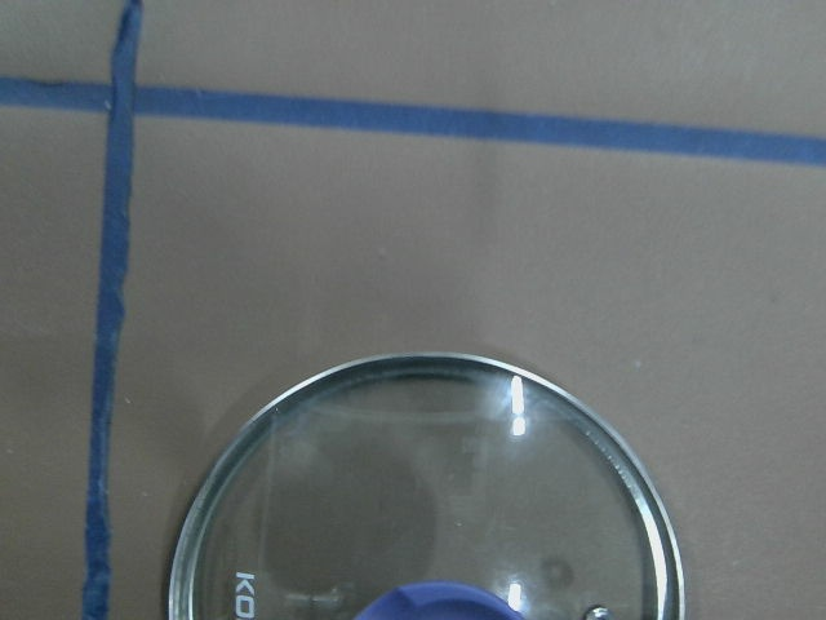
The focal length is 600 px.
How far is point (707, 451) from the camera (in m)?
0.213
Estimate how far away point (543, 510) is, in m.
0.210
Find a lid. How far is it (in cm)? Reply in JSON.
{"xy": [427, 477], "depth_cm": 21.0}
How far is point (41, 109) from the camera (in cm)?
20.5
